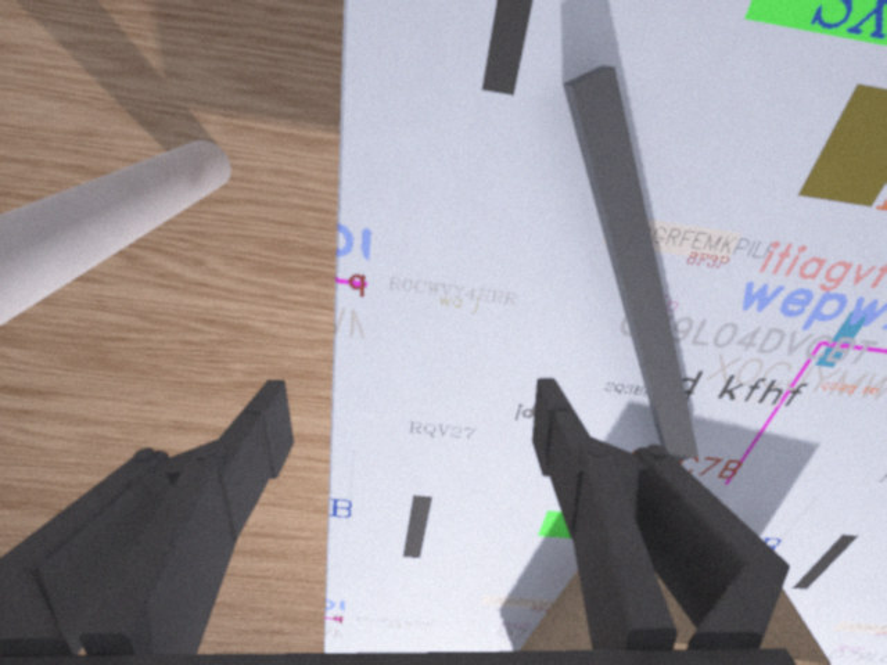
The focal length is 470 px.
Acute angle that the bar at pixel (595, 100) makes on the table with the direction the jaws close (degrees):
66°
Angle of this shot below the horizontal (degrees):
59°
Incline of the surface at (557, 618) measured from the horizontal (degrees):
90°
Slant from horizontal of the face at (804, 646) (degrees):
90°
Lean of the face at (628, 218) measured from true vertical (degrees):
90°
